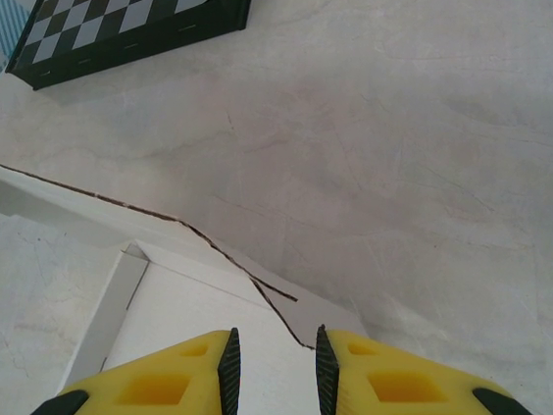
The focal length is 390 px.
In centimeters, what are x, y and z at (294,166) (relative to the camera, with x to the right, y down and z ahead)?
(1.4, -3.2, 29.8)

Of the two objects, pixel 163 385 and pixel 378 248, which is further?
pixel 378 248

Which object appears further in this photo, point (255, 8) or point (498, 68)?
point (255, 8)

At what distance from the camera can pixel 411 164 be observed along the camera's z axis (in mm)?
257

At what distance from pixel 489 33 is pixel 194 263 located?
27.2cm

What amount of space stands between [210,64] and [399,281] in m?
0.283

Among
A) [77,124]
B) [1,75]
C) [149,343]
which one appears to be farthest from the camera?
[1,75]

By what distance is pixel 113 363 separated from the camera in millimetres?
306

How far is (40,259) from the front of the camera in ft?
1.304

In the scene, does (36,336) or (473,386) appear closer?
(473,386)

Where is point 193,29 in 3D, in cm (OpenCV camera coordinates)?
(-8.5, -18.3, 39.4)

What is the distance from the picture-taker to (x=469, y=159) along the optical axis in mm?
241

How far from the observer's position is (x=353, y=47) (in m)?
0.315

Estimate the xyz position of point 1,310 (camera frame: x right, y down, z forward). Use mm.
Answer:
(-288, 108, 396)

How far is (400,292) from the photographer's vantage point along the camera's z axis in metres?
0.231

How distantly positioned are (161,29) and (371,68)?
23.1 centimetres

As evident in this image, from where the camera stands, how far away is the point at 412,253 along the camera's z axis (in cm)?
23.6

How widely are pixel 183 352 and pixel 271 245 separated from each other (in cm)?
20.5

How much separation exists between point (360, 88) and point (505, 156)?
0.115 metres

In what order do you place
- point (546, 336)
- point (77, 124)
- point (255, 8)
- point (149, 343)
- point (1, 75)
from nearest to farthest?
1. point (546, 336)
2. point (149, 343)
3. point (255, 8)
4. point (77, 124)
5. point (1, 75)

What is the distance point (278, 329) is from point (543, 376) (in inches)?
5.72

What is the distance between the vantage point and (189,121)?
0.371 m

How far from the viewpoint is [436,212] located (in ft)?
0.782
